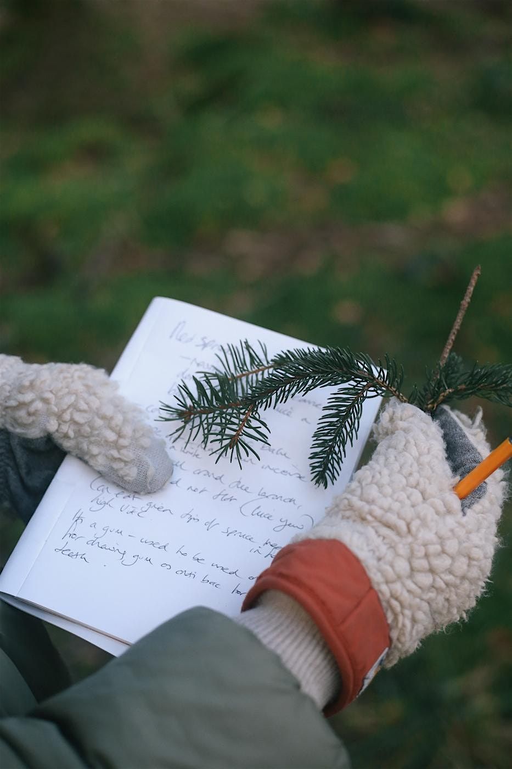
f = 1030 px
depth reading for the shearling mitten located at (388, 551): 25.9 inches.
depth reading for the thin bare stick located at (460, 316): 29.1 inches.
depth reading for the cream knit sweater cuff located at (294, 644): 25.3 inches.
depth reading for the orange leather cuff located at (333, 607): 25.0 inches.
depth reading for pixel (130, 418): 29.3 inches.
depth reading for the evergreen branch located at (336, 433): 28.7 inches.
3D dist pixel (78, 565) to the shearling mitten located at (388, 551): 8.8 inches.
